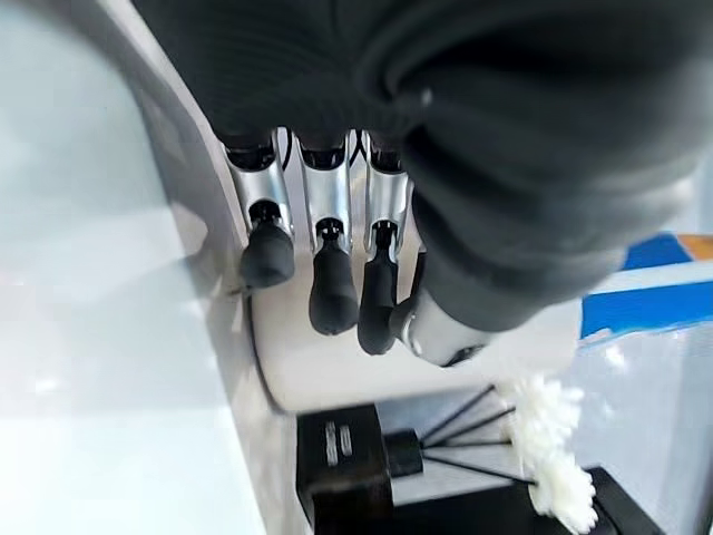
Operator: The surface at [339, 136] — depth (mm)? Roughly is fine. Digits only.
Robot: 116
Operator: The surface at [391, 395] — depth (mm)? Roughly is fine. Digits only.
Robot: 202
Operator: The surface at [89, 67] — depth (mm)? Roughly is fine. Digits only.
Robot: 89
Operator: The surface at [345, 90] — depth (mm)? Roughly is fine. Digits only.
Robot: 68
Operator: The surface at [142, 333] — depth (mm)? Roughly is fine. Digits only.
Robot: 104
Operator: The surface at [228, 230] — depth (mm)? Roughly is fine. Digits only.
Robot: 172
